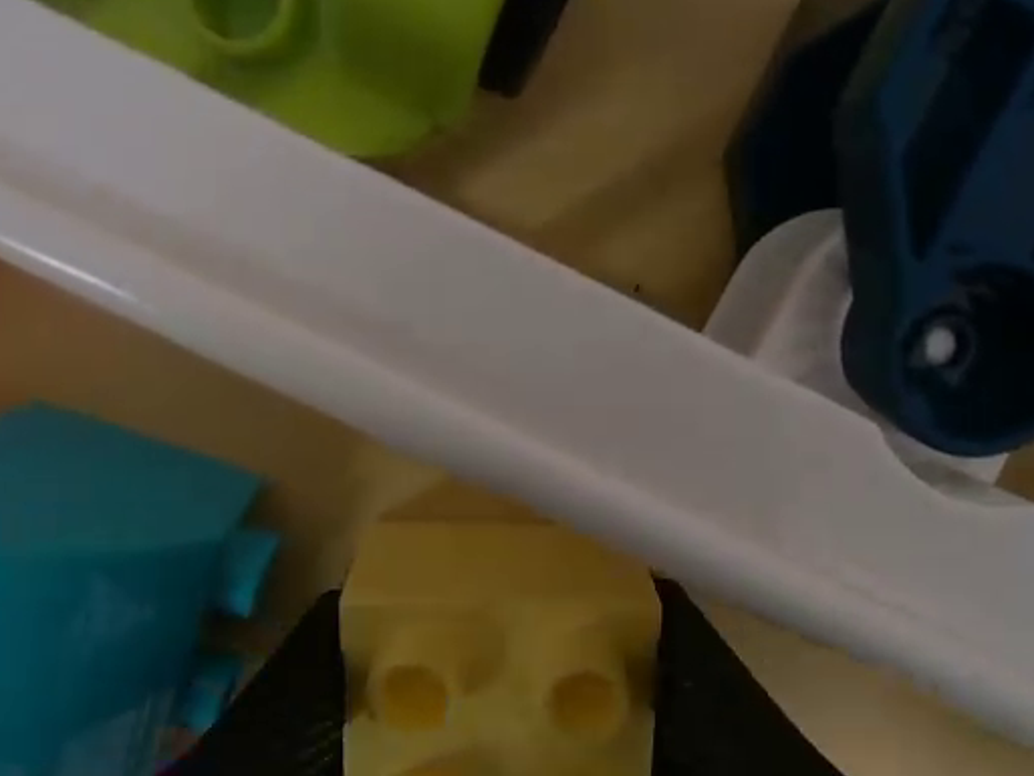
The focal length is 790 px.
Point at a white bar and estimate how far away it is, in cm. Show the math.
Pixel: (438, 329)
Opposite edges: (401, 448), (505, 238)
Apparent size = √((505 − 401)² + (448 − 238)²) = 234 px
Physical size ≈ 1.6 cm
Depth = focal length × physical size ÷ apparent size = 790 × 1.6 ÷ 234 = 5.4 cm
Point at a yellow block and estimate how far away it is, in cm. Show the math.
Pixel: (496, 635)
Opposite edges: (343, 652), (656, 652)
Apparent size = 656 − 343 = 313 px
Physical size ≈ 2.9 cm
Depth = focal length × physical size ÷ apparent size = 790 × 2.9 ÷ 313 = 7.3 cm
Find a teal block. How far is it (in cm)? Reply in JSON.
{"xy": [27, 601], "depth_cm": 6.7}
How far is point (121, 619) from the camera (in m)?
0.073
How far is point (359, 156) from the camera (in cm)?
7.1
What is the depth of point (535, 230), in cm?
9.3
